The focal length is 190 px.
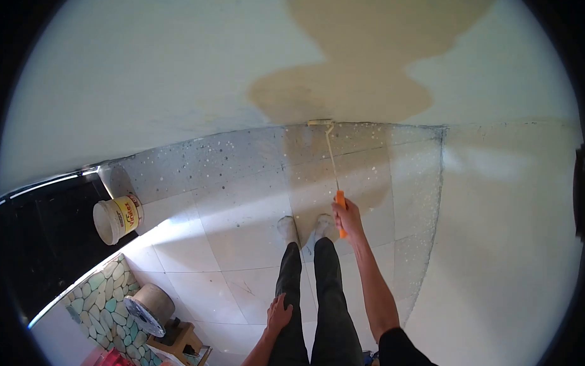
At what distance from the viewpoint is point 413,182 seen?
1.029 meters

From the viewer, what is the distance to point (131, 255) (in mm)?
1239

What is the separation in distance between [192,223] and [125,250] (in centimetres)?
99.9

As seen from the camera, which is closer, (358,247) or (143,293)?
(358,247)

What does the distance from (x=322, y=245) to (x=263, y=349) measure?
2.160ft

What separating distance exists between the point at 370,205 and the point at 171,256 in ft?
4.836

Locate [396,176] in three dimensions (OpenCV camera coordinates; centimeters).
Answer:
(62.1, -4.7, 103.3)

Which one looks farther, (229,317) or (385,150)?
(229,317)

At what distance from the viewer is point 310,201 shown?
3.501 feet

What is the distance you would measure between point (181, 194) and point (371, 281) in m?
1.193

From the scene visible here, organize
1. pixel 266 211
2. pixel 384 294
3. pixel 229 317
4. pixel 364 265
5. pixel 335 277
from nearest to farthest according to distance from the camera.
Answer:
1. pixel 384 294
2. pixel 364 265
3. pixel 335 277
4. pixel 266 211
5. pixel 229 317

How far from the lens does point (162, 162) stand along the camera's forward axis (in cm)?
111.9

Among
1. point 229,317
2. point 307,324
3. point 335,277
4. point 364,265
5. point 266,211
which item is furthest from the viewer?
point 229,317

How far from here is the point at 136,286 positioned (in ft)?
3.998

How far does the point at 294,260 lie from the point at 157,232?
3.619 ft

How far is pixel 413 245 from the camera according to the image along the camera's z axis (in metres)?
1.104

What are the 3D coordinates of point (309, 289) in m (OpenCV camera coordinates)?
(0.086, 0.514, 0.837)

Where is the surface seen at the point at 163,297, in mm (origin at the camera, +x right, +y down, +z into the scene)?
(-1138, 980, 1190)

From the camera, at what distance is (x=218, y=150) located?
3.472 feet

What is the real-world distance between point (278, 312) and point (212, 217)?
0.788m

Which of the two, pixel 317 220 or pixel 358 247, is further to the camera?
pixel 317 220

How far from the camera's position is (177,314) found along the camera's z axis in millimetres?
1313

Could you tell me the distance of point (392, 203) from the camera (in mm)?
1060
